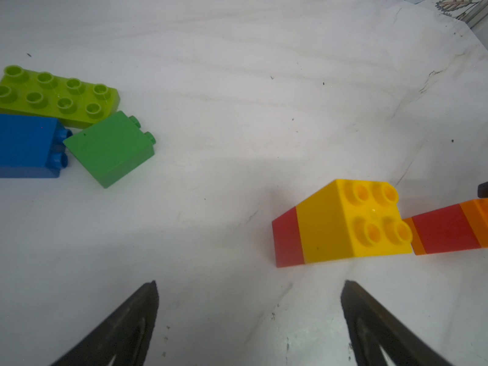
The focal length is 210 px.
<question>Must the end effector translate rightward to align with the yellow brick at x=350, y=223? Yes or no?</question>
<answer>Yes.</answer>
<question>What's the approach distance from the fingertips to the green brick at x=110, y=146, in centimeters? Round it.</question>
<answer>6 cm.</answer>
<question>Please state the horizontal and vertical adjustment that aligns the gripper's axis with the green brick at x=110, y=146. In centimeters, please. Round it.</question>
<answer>Left by 9 cm / up by 5 cm.</answer>
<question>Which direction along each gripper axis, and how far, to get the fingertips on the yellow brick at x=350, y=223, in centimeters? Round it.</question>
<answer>Right by 4 cm / up by 3 cm / forward by 1 cm.</answer>
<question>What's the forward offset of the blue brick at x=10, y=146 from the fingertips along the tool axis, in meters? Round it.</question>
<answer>0.05 m.</answer>
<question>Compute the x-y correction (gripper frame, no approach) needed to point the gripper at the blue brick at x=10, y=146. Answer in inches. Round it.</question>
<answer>Left by 5 in / up by 2 in.</answer>
